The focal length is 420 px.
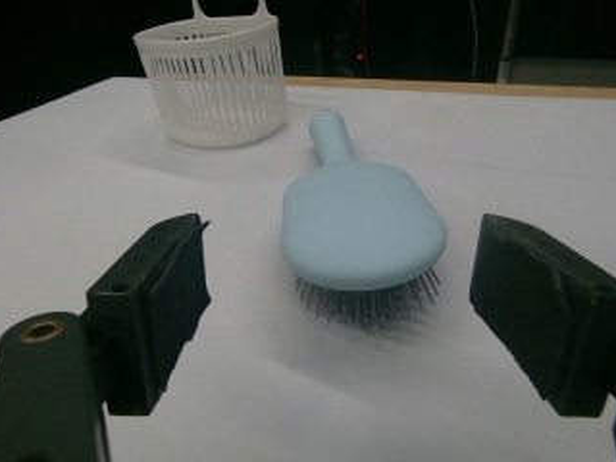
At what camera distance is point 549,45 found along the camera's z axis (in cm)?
146.6

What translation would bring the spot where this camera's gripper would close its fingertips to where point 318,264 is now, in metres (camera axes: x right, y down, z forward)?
(-0.004, 0.007, 0.054)

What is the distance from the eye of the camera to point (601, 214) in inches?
9.46

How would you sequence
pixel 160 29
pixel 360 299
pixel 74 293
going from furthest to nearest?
pixel 160 29 → pixel 74 293 → pixel 360 299

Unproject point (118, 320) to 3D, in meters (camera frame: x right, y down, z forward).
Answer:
(-0.031, 0.015, 0.067)

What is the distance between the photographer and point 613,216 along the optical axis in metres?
0.237

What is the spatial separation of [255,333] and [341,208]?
0.071 metres

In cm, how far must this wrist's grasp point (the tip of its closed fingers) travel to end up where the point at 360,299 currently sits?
9.8

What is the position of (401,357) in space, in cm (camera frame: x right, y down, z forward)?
(4.0, 5.3, 17.8)

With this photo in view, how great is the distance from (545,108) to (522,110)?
0.019 metres

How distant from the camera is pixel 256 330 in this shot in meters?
0.198

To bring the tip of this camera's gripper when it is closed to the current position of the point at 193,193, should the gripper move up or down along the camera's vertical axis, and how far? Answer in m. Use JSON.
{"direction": "up", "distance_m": 0.035}

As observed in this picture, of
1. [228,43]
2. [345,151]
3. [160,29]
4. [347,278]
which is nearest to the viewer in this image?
[347,278]

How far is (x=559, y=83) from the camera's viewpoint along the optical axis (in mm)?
1500

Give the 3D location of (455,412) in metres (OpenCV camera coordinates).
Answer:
(0.055, 0.068, 0.155)

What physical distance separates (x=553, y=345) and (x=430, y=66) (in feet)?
5.833

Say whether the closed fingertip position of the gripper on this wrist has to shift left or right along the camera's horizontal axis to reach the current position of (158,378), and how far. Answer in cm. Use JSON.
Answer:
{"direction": "left", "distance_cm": 3.5}

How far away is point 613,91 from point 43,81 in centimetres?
85.4

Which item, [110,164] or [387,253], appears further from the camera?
[110,164]

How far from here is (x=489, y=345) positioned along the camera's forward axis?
17.8 centimetres

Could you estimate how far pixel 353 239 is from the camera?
17.2 cm

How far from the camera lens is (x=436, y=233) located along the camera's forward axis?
0.173 metres

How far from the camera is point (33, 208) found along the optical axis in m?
0.326

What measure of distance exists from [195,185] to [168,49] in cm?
10.9

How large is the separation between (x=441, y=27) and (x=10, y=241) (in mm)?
1642

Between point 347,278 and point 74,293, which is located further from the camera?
point 74,293

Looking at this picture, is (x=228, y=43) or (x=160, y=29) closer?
(x=228, y=43)
